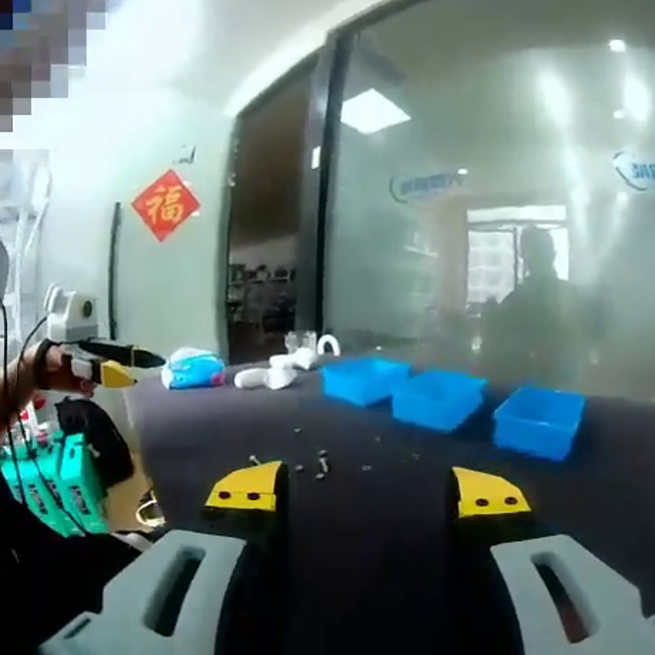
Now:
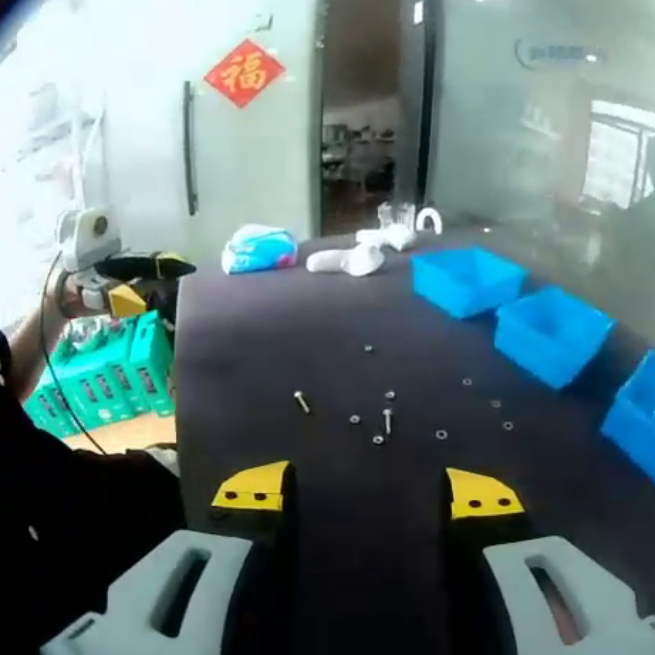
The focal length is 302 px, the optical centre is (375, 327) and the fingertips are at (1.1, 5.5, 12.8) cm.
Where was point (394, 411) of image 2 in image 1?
[328, 459]
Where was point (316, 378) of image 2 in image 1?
[262, 449]
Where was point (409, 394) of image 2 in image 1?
[337, 450]
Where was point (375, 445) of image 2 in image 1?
[318, 479]
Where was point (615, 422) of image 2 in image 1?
[504, 431]
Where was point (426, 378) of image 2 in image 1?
[347, 441]
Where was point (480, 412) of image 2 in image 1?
[393, 452]
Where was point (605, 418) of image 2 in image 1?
[494, 435]
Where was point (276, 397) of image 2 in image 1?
[235, 461]
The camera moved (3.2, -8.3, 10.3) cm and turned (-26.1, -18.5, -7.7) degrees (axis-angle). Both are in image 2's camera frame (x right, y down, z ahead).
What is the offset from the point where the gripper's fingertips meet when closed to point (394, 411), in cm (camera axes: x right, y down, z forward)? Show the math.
In image 1: (328, 459)
Lens distortion: too large to triangulate
Depth ~ 27.1 cm
Right of the camera ~ 1.8 cm
Down from the camera ~ 7.8 cm
Offset = (right, down, depth) - fingertips = (1.8, 7.8, 27.1) - (1.1, 5.5, 12.8) = (0.7, 2.3, 14.3) cm
Between the fingers? no
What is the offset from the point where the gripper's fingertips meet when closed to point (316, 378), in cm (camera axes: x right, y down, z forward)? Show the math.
In image 1: (262, 449)
Lens distortion: too large to triangulate
Depth ~ 30.3 cm
Right of the camera ~ -6.1 cm
Down from the camera ~ 5.2 cm
Offset = (right, down, depth) - fingertips = (-6.1, 5.2, 30.3) - (1.1, 5.5, 12.8) = (-7.2, -0.3, 17.5) cm
Between the fingers? no
